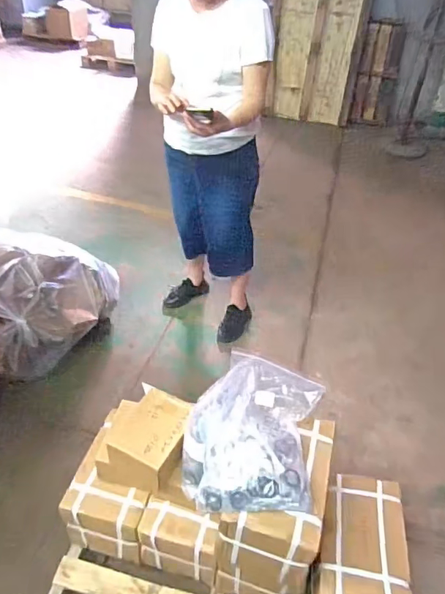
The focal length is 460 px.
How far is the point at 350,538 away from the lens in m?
1.113

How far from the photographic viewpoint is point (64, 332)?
5.613 ft

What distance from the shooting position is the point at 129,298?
2052 mm

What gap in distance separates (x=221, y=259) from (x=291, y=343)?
1.770 ft

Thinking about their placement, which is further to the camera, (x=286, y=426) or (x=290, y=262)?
(x=290, y=262)

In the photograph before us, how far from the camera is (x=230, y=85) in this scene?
1457 mm

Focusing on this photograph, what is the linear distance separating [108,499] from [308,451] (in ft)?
1.714

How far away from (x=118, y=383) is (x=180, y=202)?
2.542 ft

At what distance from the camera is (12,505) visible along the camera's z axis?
1554 millimetres

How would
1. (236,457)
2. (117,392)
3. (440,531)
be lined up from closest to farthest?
(236,457) < (440,531) < (117,392)

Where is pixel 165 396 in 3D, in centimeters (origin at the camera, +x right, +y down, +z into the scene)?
(-15.1, 26.2, 121.5)

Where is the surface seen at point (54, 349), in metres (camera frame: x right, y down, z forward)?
(-0.624, 0.194, 1.719)

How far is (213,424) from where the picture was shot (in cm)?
102.0

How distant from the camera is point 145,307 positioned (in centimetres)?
208.1

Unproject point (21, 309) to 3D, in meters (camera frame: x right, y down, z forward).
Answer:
(-0.728, 0.046, 1.678)

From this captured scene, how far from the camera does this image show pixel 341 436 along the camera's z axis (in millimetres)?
1709

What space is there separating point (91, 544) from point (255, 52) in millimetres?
1485

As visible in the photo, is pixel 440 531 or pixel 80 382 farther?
pixel 80 382

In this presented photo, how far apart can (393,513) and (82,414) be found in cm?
115.2

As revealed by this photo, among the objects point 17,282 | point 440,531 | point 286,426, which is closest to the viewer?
point 286,426

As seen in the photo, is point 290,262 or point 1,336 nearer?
point 1,336

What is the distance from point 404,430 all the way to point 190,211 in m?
1.168

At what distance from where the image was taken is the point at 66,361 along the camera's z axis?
5.770 ft
